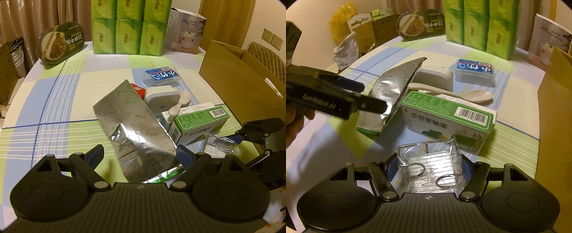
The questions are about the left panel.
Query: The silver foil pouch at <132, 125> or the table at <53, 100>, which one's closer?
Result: The silver foil pouch
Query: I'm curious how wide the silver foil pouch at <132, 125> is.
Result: ~7.0 centimeters
